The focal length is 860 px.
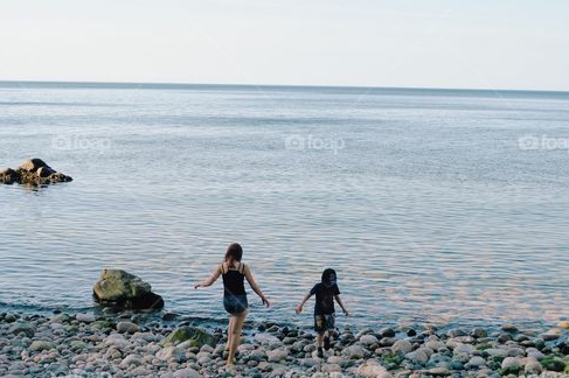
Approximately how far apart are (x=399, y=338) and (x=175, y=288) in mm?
8867

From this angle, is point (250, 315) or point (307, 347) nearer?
point (307, 347)

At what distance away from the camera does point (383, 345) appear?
2059 centimetres

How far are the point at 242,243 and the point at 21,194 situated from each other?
22.8 meters

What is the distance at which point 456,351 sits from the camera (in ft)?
64.5

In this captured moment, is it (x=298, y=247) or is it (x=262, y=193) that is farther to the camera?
(x=262, y=193)

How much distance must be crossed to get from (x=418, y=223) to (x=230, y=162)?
3270 cm

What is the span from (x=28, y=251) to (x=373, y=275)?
14024 millimetres

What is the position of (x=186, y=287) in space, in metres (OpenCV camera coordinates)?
(-3.17, 3.19, 27.74)

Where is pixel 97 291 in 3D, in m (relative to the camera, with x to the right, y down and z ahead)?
(-5.58, 3.05, 25.66)

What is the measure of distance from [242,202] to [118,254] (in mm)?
15765

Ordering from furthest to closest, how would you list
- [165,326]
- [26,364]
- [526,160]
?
[526,160] > [165,326] > [26,364]

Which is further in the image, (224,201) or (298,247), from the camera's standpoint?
(224,201)

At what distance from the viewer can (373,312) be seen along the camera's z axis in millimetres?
24698

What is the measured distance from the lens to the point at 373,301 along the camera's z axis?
84.9 ft

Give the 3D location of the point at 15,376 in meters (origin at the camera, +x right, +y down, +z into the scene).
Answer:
(-5.20, 3.63, 16.69)

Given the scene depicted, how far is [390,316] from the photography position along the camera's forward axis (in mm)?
24148

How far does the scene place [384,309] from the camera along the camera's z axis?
24.9 metres

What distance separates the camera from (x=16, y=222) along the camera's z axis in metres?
41.8

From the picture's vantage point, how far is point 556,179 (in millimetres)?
61796

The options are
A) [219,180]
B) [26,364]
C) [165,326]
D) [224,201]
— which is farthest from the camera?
[219,180]

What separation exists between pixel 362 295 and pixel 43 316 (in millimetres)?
9506

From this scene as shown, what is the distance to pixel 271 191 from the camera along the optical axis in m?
52.7
